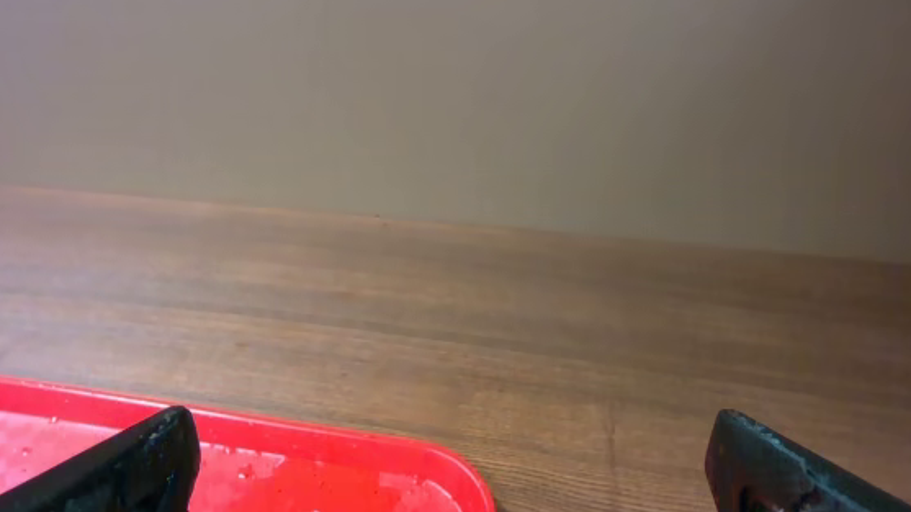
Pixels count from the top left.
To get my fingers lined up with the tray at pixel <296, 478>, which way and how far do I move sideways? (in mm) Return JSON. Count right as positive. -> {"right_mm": -89}
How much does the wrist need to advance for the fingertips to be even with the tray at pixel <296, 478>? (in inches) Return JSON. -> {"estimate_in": 5.6}
